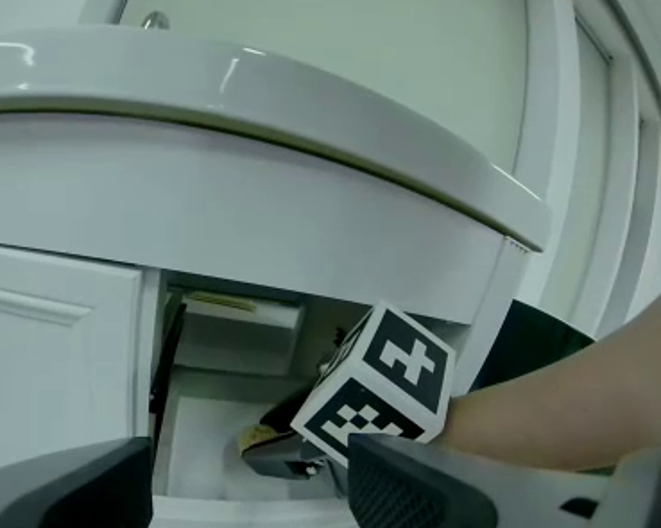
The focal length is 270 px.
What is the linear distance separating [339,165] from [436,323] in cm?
18.5

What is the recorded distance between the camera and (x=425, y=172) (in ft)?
0.620

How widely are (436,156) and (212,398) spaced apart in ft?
1.352

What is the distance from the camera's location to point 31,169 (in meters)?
0.100

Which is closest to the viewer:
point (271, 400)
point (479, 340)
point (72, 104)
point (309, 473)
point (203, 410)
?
point (72, 104)

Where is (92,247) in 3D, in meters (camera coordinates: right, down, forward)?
(-0.143, -0.015, 0.126)

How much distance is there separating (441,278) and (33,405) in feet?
1.182

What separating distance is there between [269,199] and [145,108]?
88 mm

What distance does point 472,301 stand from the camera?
0.802 feet

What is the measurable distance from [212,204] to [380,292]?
0.435 ft

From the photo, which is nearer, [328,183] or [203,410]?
[328,183]

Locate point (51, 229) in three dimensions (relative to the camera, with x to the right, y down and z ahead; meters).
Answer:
(-0.168, -0.029, 0.113)

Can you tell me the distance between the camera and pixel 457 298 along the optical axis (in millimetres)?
236

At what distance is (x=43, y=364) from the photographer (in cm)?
11.9

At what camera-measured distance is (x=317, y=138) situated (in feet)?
0.508

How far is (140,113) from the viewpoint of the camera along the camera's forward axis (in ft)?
0.394

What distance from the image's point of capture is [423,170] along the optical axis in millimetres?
188

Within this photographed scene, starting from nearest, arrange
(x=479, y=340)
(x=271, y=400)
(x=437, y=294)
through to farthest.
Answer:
(x=437, y=294), (x=479, y=340), (x=271, y=400)

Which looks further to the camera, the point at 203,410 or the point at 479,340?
the point at 203,410

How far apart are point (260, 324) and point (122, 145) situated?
612 mm

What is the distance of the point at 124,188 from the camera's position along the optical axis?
0.127 m

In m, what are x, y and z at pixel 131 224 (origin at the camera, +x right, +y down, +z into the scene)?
(-0.115, -0.027, 0.133)

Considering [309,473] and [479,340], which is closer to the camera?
[309,473]
